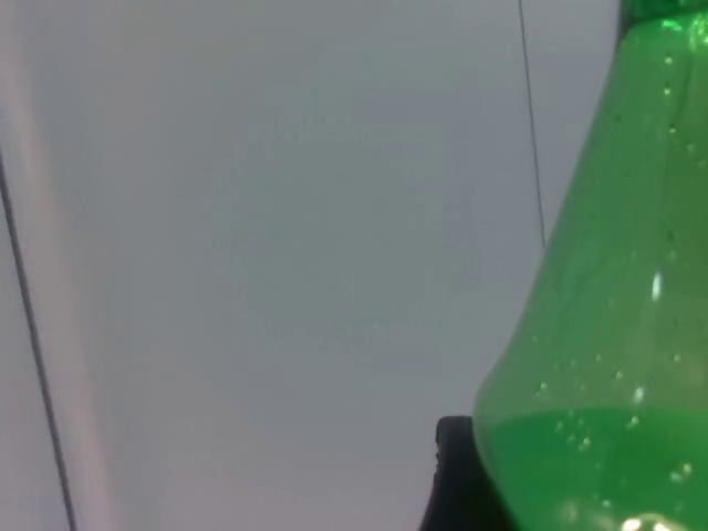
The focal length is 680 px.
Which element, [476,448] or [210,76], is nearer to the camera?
[476,448]

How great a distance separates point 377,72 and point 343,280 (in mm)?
107

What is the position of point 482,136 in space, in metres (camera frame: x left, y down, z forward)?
(-0.066, -0.074, 0.358)

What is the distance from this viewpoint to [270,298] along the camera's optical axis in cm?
34.6

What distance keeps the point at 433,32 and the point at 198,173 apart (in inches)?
5.40

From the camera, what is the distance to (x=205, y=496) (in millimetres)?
354

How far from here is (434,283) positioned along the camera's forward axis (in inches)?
14.33

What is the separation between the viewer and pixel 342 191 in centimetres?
34.6

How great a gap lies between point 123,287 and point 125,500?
0.11 m

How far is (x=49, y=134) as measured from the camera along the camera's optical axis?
0.31 meters

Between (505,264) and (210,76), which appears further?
(505,264)

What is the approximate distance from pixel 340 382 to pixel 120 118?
170mm

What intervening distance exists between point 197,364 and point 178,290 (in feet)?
0.13

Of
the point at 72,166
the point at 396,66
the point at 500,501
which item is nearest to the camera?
the point at 500,501

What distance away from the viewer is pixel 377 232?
353mm

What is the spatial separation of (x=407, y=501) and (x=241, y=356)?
126mm

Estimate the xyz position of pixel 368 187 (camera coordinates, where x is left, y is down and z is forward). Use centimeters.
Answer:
(-0.5, -4.7, 34.9)

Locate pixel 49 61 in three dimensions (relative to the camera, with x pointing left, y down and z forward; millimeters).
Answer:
(139, -98, 309)

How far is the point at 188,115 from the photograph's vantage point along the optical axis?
32.5 centimetres

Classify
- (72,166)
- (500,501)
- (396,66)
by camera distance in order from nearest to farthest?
(500,501)
(72,166)
(396,66)

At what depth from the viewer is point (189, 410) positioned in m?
0.35

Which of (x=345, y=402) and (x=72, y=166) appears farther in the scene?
(x=345, y=402)

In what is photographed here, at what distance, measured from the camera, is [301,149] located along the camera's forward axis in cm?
33.9
